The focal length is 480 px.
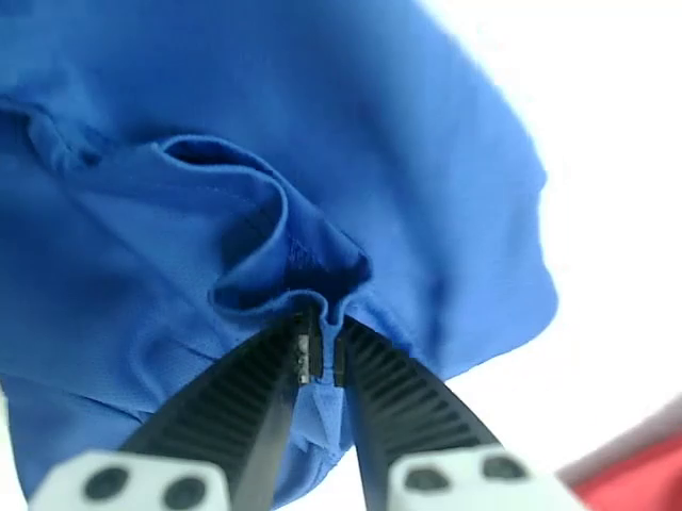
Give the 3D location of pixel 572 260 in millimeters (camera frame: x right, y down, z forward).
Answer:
(70, 1, 152)

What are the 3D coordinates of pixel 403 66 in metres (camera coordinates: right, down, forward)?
(0.013, -0.048, 0.121)

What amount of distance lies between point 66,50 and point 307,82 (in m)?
0.062

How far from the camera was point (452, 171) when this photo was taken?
0.131 metres

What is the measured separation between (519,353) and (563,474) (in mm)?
58

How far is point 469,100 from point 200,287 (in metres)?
0.092

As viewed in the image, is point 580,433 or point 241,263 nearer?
point 241,263

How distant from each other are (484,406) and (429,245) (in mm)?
71

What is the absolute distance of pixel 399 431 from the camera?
9.0 cm

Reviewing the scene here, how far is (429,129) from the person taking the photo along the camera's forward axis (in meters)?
0.127

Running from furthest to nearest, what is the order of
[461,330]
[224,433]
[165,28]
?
[461,330], [165,28], [224,433]

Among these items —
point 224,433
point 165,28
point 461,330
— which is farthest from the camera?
point 461,330

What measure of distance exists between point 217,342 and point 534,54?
12.2cm

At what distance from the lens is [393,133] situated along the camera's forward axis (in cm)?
12.8

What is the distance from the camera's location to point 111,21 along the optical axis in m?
0.120

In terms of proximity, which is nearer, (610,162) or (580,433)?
(610,162)

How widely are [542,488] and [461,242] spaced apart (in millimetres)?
77

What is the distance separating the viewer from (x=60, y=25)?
120mm

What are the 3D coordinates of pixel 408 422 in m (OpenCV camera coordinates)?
(0.011, 0.032, 0.092)

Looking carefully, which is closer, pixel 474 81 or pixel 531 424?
pixel 474 81

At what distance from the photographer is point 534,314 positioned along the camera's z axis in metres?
0.149

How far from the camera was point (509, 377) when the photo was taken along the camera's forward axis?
16.9cm

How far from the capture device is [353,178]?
134 millimetres
